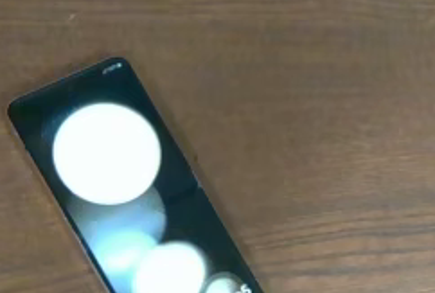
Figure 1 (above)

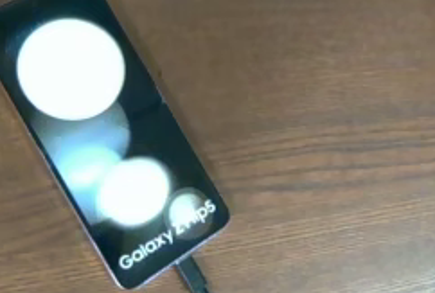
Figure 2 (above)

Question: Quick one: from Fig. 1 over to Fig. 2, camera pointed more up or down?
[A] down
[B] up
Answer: A

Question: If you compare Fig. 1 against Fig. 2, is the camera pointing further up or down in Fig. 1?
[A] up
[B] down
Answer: A

